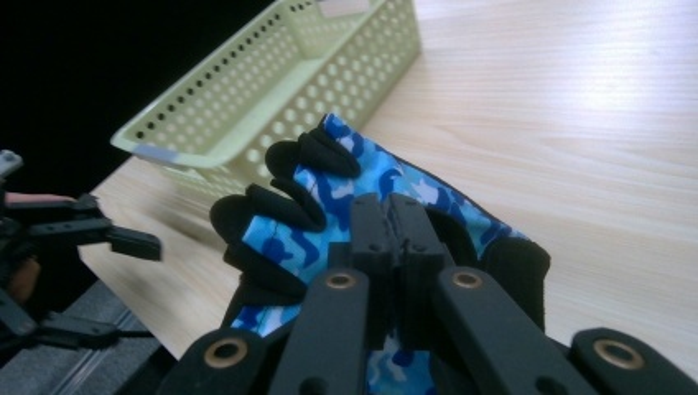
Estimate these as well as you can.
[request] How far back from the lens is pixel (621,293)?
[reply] 17.4 cm
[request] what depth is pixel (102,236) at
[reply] 27.1 cm
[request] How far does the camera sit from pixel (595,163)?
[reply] 22.7 cm
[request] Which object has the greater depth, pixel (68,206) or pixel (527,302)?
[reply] pixel (68,206)
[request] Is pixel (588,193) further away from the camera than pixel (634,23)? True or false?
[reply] false
